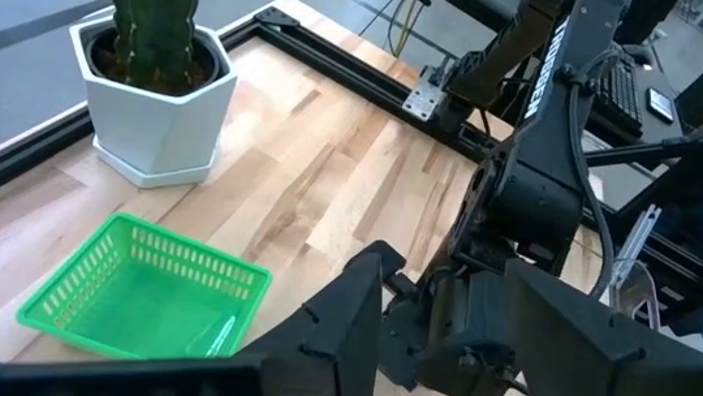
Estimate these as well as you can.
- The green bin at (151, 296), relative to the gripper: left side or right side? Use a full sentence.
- Aligning the TCP with the green bin at (151, 296) requires a shift to the left.
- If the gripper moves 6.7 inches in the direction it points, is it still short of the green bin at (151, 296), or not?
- yes
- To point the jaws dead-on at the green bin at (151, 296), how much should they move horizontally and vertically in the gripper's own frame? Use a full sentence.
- To center the green bin at (151, 296) on the tool axis, the gripper moves 10.2 inches left and 6.5 inches down.
